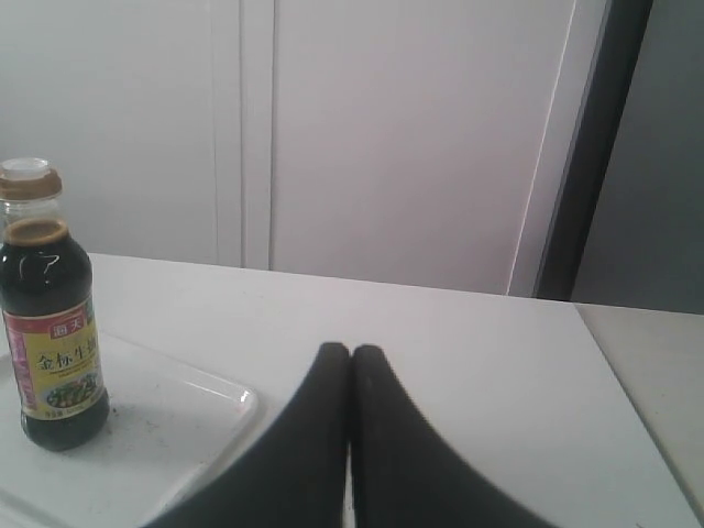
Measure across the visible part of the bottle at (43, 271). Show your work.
Actual size ≈ 23.1 cm
Endpoints: (29, 158), (67, 448)
Size in pixels = √((67 − 29)² + (448 − 158)²) = 292 px
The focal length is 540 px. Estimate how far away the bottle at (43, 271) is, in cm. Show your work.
Depth = focal length × actual size ÷ size in pixels = 540 × 23.1 ÷ 292 = 42.7 cm
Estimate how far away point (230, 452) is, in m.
0.46
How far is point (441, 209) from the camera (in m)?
1.17
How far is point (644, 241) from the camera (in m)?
1.03
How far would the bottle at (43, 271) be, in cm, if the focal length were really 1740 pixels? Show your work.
Depth = focal length × actual size ÷ size in pixels = 1740 × 23.1 ÷ 292 = 137.7 cm
